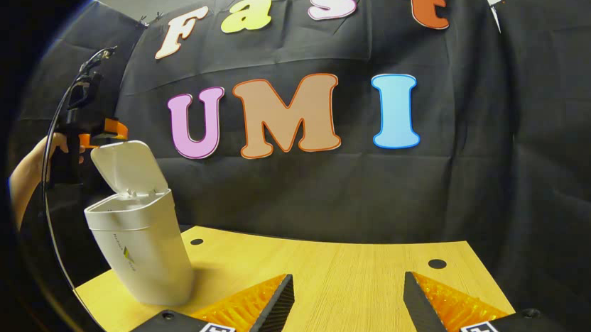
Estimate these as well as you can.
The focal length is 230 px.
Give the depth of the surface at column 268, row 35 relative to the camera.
The depth is 77.0 cm.

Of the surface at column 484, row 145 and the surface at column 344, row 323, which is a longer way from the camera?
I think the surface at column 484, row 145.

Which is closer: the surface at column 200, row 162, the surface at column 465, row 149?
The surface at column 465, row 149 is closer.

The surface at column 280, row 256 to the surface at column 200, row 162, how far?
My estimate is 53.2 cm.

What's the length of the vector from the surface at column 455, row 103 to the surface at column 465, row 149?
roughly 17.6 cm

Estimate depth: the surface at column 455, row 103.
It's roughly 59.7 cm from the lens.

